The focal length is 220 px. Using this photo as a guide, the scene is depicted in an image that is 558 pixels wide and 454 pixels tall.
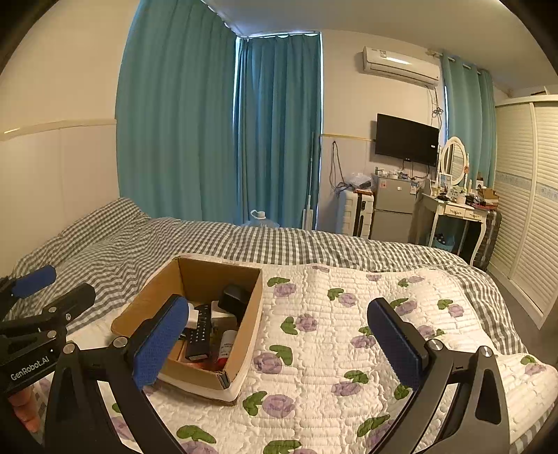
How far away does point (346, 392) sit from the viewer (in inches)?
9.89

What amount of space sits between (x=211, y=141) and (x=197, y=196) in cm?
52.0

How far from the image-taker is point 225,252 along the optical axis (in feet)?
1.88

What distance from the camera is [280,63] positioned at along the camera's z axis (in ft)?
6.01

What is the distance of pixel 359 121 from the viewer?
1.87m

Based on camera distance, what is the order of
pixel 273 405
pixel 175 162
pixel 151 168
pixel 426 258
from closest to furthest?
1. pixel 273 405
2. pixel 426 258
3. pixel 151 168
4. pixel 175 162

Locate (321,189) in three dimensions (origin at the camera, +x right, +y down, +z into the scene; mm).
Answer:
(448, -473, 2211)

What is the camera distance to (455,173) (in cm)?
166.4

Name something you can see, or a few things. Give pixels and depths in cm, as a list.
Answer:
- box [240,359]: 23.7 cm
- remote [199,331]: 31.9 cm
- floral quilt [331,331]: 37.5 cm

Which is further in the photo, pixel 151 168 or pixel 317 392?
pixel 151 168

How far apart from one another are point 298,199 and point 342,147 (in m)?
0.75

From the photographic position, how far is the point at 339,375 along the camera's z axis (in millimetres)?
285

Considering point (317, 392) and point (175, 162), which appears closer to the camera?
point (317, 392)

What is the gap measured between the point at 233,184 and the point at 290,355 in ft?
7.07

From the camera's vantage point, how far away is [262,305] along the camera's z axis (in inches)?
15.39

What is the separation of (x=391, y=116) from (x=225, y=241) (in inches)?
81.01

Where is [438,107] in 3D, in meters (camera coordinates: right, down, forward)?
(1.750, -1.390, 1.554)

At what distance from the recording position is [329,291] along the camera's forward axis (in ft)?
1.49
